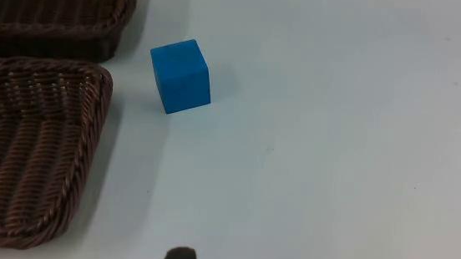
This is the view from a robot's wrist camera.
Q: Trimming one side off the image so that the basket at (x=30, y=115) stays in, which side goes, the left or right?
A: right
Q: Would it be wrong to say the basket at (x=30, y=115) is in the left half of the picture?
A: no
